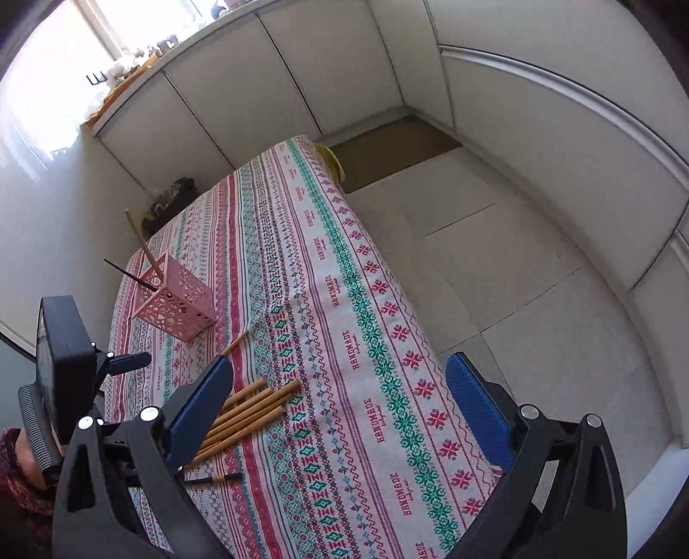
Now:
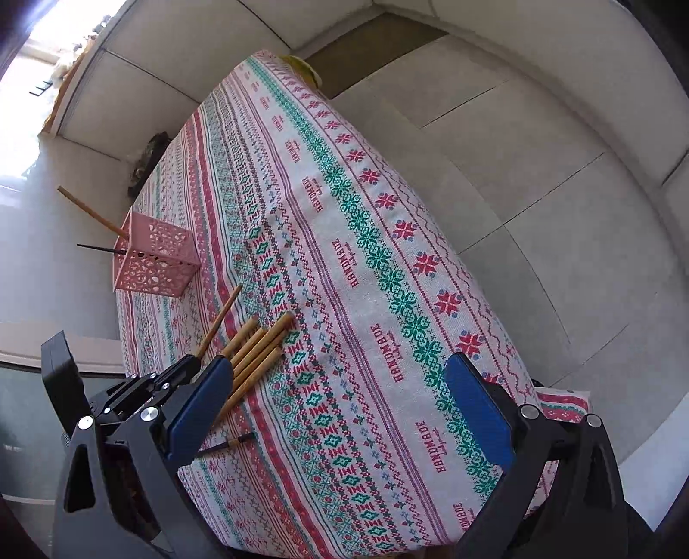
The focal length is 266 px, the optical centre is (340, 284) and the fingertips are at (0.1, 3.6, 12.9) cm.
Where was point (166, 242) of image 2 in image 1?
[190, 292]
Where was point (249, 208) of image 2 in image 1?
[274, 287]
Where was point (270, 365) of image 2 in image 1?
[271, 419]
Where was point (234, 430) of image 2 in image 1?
[221, 469]
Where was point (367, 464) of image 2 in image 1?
[344, 506]
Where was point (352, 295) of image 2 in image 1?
[353, 375]
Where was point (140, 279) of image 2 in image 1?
[160, 316]
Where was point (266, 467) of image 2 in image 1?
[247, 504]
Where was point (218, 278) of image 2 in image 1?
[233, 338]
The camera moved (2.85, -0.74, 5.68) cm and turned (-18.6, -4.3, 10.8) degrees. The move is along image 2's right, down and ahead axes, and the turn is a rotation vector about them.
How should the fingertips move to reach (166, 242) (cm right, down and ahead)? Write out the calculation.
Match in image 1: (190, 292)
Lens distortion: too large to triangulate
Estimated depth ≈ 26.4 cm
Right of the camera ≈ -20.7 cm
Down from the camera ≈ -4.9 cm
From the fingertips = (right, down, depth) - fingertips = (-20.7, -4.9, 26.4) - (0.1, 3.6, 12.9) = (-20.8, -8.5, 13.5) cm
Would closing now pinch that exact spot? no
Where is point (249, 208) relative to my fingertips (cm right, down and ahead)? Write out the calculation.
Match in image 1: (274, 287)
Lens distortion: too large to triangulate
Estimated depth ≈ 26.0 cm
Right of the camera ≈ -9.5 cm
Down from the camera ≈ -8.0 cm
From the fingertips = (right, down, depth) - fingertips = (-9.5, -8.0, 26.0) - (0.1, 3.6, 12.9) = (-9.6, -11.6, 13.1) cm
Would closing now pinch that exact spot? no
